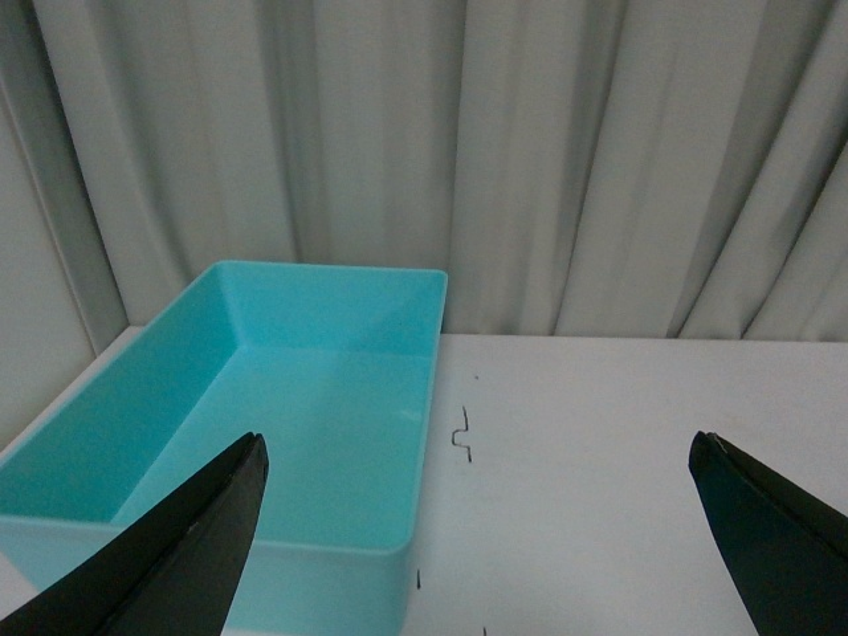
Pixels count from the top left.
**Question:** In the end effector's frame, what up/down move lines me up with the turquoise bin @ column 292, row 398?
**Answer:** 243 millimetres down

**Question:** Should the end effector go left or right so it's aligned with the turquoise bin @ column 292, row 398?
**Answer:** left

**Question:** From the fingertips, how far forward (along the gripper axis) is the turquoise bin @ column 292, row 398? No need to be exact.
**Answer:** 326 millimetres

